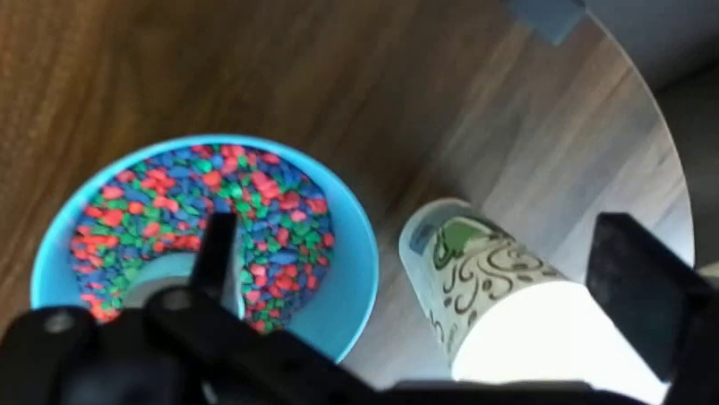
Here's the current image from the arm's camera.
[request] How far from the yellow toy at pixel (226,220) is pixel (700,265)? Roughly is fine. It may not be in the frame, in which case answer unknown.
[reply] unknown
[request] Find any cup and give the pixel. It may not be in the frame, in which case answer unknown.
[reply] (468,271)
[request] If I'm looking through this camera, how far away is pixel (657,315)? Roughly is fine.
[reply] The camera is 140 mm from pixel (657,315).
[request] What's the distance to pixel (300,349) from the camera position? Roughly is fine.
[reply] 95 mm, roughly.
